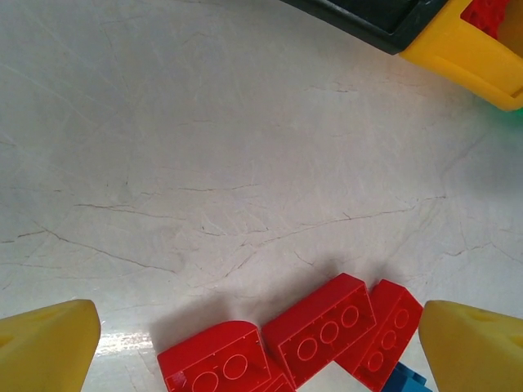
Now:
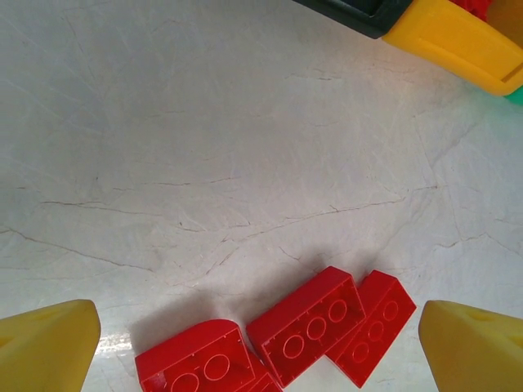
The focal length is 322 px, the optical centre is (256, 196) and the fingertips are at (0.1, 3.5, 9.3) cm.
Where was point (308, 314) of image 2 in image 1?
[322, 319]
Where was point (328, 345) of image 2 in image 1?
[339, 349]
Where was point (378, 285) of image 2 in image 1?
[389, 293]
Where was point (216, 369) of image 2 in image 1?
[234, 369]
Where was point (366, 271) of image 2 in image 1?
[376, 278]
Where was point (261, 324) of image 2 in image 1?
[275, 327]
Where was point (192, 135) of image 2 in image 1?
[216, 143]
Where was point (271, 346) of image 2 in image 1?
[286, 348]
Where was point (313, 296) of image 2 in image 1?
[327, 302]
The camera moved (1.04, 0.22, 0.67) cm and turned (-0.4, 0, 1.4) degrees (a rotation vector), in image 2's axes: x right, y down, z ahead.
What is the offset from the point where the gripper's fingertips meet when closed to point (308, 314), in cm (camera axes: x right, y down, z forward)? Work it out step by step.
Same point in image 1: (322, 319)
Lens distortion: small
Corrected for the turn = (322, 319) rotated by (0.4, 0, -1.4) degrees = (325, 315)
Parallax in x = 325 − 308 = 17 px
Pixels from centre = 325 − 256 = 69 px
Depth = (focal length × move right − pixels from centre × move ahead) ÷ parallax = (322 × 1.04 − 69 × 0.67) ÷ 17 = (334.88 − 46.23) ÷ 17 = 288.65 ÷ 17 = 17.0 cm
Right of the camera = (x − centre x) × depth ÷ focal length = (308 − 256) × 17.0 ÷ 322 = 2.7 cm
Down from the camera = (y − centre y) × depth ÷ focal length = (314 − 196) × 17.0 ÷ 322 = 6.2 cm
Offset = (right, down, depth) − fingertips = (2.7, 6.2, 17.0) − (0.1, 3.5, 9.3) = (2.6, 2.7, 7.7) cm
Between the fingers? no
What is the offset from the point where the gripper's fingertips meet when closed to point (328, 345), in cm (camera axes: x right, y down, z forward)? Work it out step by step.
Same point in image 1: (339, 349)
Lens distortion: small, but the shift is too small to rely on once the turn is undone
Depth ≈ 17.7 cm
Right of the camera = (x − centre x) × depth ÷ focal length = (328 − 256) × 17.7 ÷ 322 = 4.0 cm
Down from the camera = (y − centre y) × depth ÷ focal length = (345 − 196) × 17.7 ÷ 322 = 8.2 cm
Offset = (right, down, depth) − fingertips = (4.0, 8.2, 17.7) − (0.1, 3.5, 9.3) = (3.9, 4.7, 8.4) cm
Between the fingers? no
